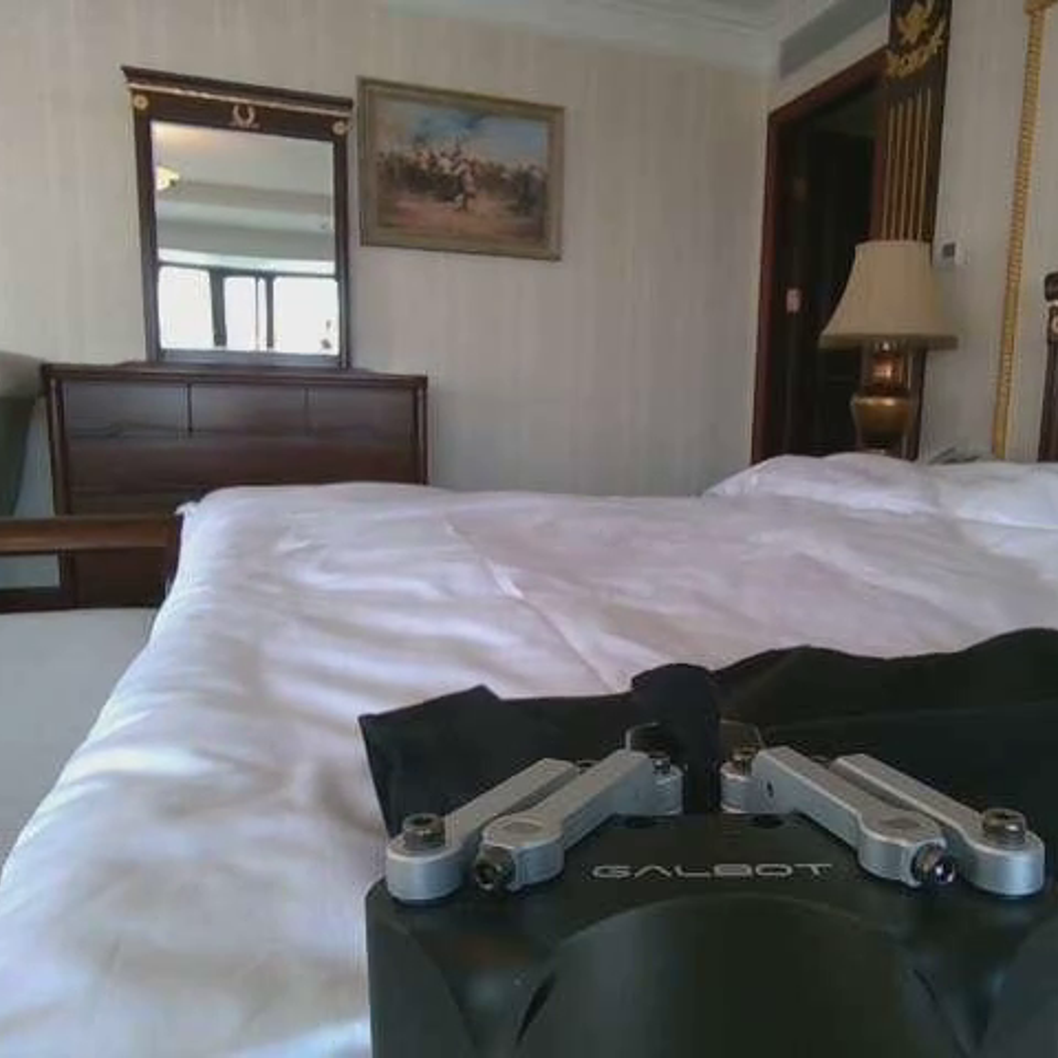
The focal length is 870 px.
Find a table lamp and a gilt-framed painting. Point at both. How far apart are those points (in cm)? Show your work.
Table lamp: at (887, 318), depth ≈ 262.0 cm
Gilt-framed painting: at (461, 170), depth ≈ 341.2 cm
Difference in the image plane ≈ 164.8 cm
Depth difference = 341.2 - 262.0 = 79.2 cm
Total distance = √(difference in the image plane² + depth difference²) = √(164.8² + 79.2²) = 182.8 cm
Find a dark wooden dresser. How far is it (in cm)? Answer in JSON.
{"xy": [146, 439], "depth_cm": 274.2}
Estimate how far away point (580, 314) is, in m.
3.689
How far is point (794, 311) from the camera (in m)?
3.878
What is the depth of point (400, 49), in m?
3.279
